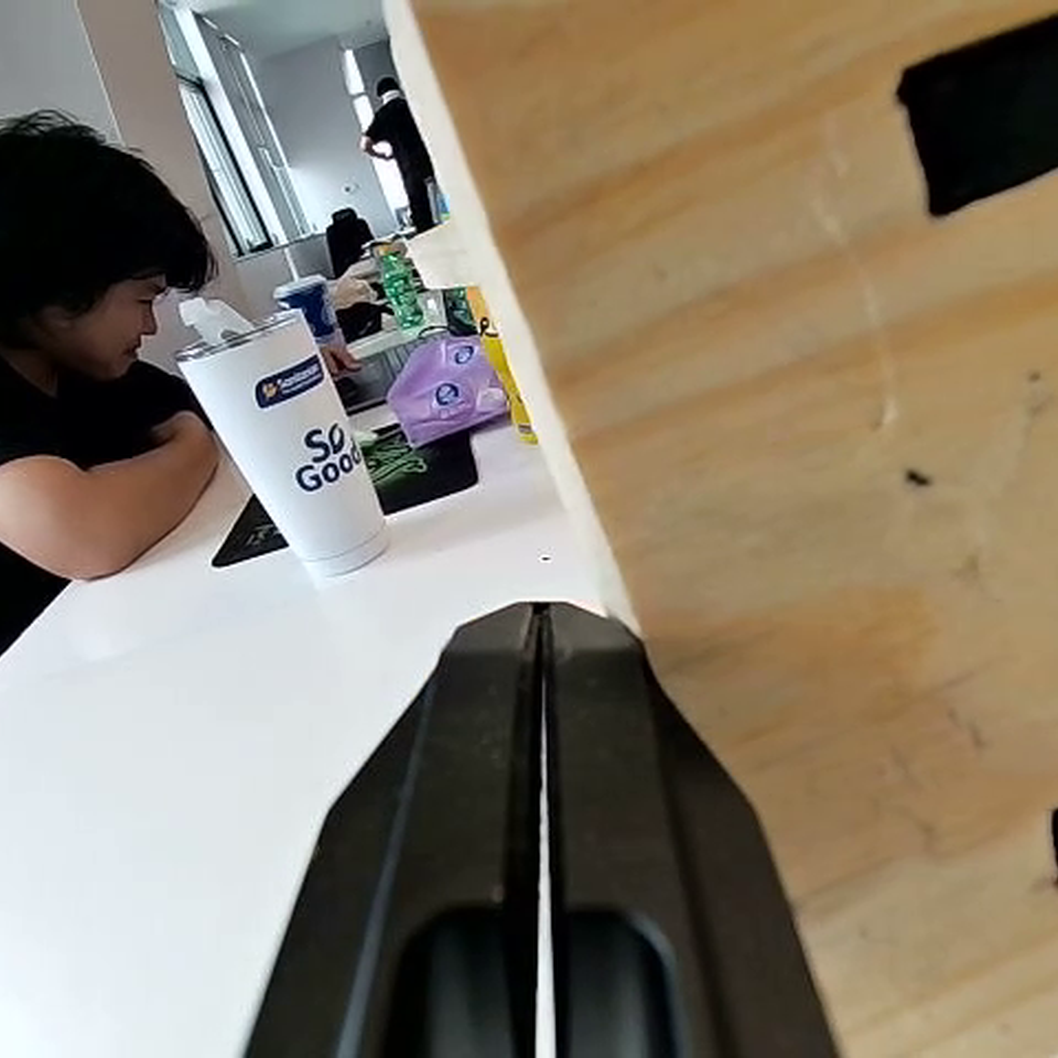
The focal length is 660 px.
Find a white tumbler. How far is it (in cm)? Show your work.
Pixel: (263, 384)
Edges: (237, 333), (355, 568)
Size in pixels = √((355 - 237)² + (568 - 333)²) = 263 px
Actual size ≈ 16.9 cm
Depth = focal length · actual size / size in pixels = 660 · 16.9 / 263 = 42.4 cm
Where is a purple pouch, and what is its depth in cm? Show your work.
Pixel: (444, 391)
Edges: (421, 344), (461, 430)
Size in pixels = √((461 - 421)² + (430 - 344)²) = 95 px
Actual size ≈ 9.4 cm
Depth = focal length · actual size / size in pixels = 660 · 9.4 / 95 = 65.3 cm
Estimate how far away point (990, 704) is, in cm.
9.0
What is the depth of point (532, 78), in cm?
6.4
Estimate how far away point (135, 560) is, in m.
0.65
